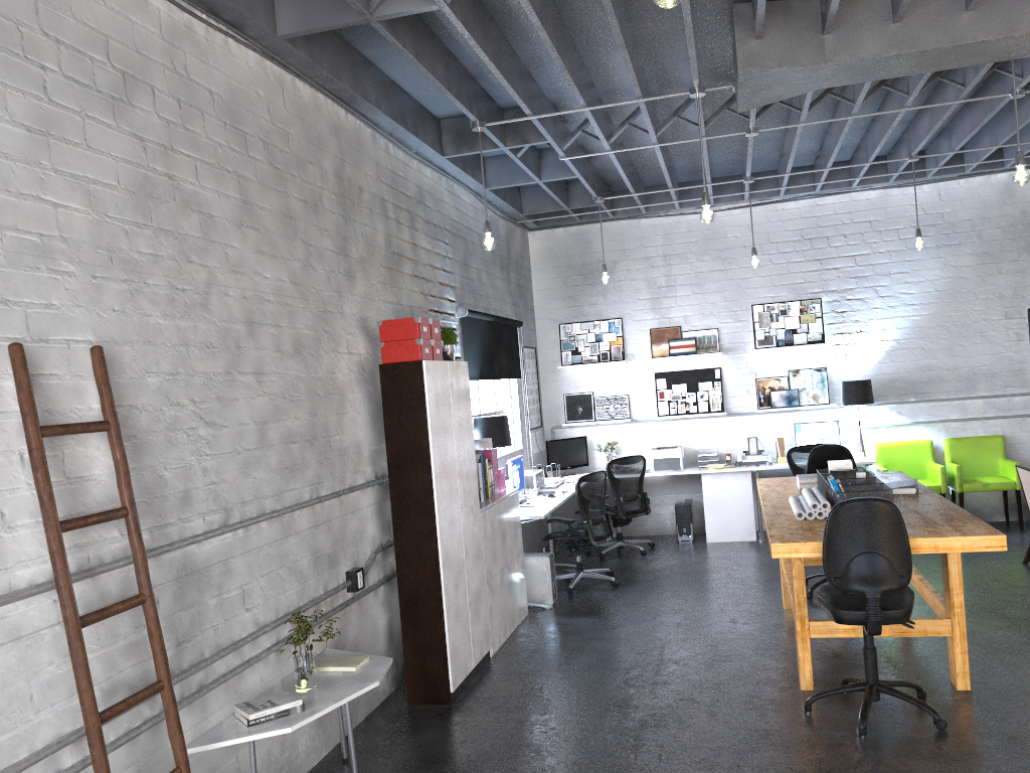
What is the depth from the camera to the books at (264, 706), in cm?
383.3
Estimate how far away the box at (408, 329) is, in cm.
538.7
